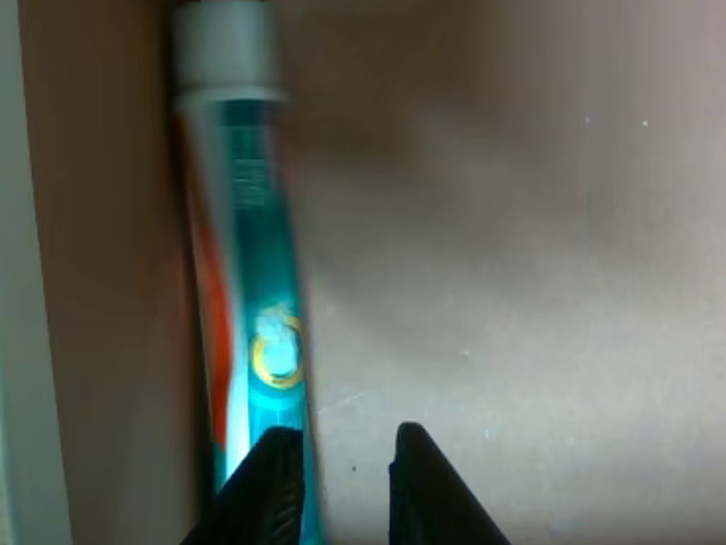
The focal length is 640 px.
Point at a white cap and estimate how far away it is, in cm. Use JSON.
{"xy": [223, 26], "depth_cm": 13.8}
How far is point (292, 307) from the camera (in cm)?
15.1
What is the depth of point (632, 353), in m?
0.159
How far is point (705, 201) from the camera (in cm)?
15.7
